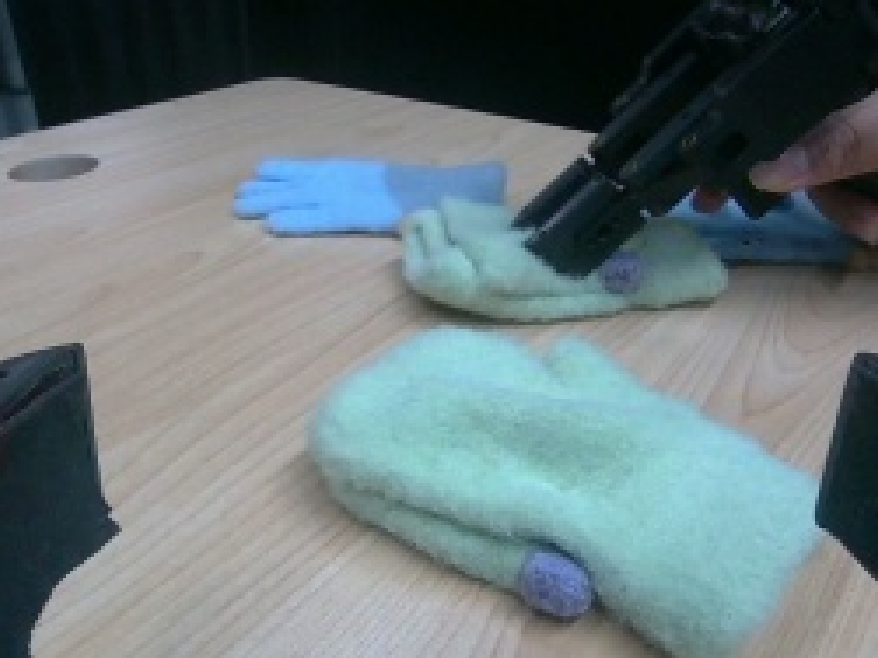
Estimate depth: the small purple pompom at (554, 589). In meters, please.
Estimated at 0.155 meters.
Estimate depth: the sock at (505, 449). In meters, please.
Estimated at 0.177 meters.
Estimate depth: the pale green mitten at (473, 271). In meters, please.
Estimated at 0.263 meters.
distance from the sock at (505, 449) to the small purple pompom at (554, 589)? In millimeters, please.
About 34 millimeters.
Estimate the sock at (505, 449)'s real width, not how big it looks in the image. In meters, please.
That'd be about 0.104 meters.
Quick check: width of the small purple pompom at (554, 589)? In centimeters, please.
My estimate is 1.5 centimeters.
